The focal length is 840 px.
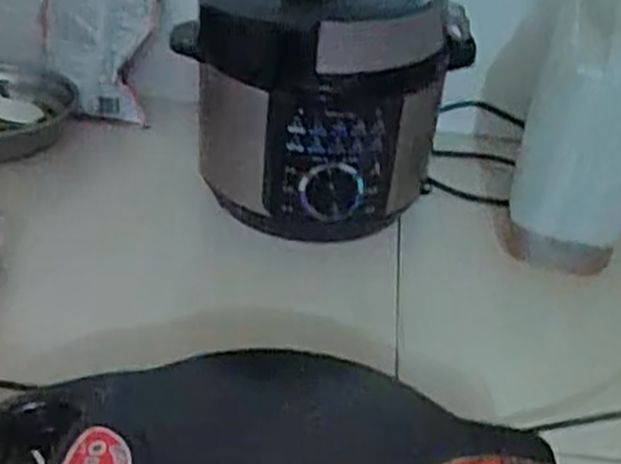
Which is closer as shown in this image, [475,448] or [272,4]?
[475,448]

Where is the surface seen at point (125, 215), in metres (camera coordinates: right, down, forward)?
(-0.236, -0.021, 1.070)

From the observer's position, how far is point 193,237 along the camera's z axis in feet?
3.326

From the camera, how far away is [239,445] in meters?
0.551

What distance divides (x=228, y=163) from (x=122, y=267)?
0.985ft

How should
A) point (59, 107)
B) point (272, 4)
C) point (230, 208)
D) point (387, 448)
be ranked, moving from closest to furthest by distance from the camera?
point (387, 448) < point (272, 4) < point (230, 208) < point (59, 107)

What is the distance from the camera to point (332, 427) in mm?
560

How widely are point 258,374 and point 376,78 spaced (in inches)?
13.58

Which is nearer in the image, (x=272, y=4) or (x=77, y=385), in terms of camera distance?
(x=77, y=385)

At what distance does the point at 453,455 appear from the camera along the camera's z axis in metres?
0.550

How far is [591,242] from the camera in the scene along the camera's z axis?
36.25 inches

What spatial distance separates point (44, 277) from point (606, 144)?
0.731 metres

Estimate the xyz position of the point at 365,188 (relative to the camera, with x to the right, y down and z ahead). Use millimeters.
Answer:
(56, -45, 857)

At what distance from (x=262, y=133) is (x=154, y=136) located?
0.258m

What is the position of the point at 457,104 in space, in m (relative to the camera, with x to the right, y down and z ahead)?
(0.197, -0.172, 1.126)

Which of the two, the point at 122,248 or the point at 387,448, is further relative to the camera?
the point at 122,248

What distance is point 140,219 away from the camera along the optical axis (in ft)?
3.478

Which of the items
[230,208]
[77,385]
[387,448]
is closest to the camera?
[387,448]

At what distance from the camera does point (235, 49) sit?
0.859 metres

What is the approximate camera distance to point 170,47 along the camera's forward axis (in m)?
0.884

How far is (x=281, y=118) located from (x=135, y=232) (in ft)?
1.157

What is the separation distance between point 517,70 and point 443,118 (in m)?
0.142

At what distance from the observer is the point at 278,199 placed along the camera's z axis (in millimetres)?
874
